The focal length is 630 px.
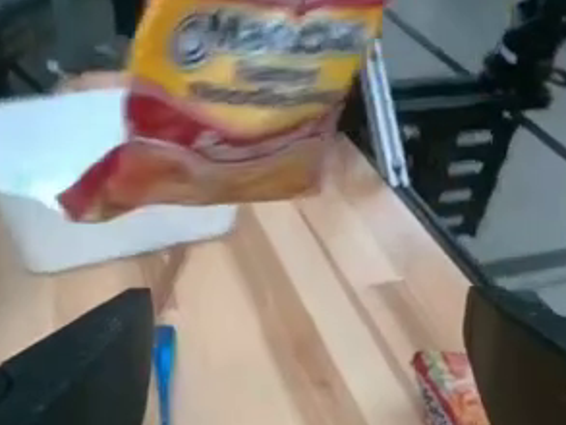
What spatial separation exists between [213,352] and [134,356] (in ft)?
1.17

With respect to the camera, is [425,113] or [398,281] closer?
[398,281]

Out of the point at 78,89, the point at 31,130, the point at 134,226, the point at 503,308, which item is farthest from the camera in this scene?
the point at 78,89

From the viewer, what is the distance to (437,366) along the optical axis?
397 millimetres

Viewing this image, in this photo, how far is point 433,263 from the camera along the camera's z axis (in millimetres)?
544

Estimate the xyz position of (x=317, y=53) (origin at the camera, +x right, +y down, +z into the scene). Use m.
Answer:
(0.014, -0.064, 0.251)

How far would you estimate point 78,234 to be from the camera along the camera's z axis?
1.541 feet

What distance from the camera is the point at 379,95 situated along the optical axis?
0.65 meters

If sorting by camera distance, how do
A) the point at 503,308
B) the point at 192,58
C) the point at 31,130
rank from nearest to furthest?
the point at 503,308, the point at 192,58, the point at 31,130

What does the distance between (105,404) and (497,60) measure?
32.05 inches

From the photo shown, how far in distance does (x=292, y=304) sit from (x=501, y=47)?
0.49 m

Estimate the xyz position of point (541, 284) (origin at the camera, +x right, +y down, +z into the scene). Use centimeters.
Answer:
(79.1, 22.2, 193.9)

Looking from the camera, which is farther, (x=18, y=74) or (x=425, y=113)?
(x=425, y=113)

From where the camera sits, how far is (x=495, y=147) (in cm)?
80.9

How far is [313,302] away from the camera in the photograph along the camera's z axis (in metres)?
0.49

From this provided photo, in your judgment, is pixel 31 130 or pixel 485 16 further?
pixel 485 16

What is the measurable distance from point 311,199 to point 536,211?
6.178 ft

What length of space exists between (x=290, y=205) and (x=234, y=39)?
0.36 meters

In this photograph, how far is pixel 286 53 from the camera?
245 millimetres

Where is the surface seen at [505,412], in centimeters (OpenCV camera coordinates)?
(3.3, 3.0, 9.5)

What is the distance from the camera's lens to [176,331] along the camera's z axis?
0.45 m

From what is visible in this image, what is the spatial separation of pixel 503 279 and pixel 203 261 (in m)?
1.62

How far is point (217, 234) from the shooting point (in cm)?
53.9
